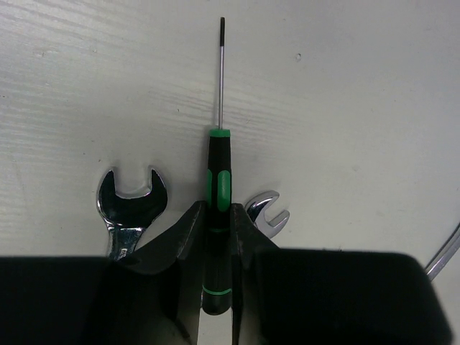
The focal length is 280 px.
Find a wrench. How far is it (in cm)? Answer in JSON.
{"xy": [128, 217], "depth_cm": 13.1}
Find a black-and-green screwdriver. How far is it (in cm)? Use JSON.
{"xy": [216, 303], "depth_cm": 14.5}
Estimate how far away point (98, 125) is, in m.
0.116
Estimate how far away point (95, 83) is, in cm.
11.0
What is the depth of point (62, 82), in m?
0.106
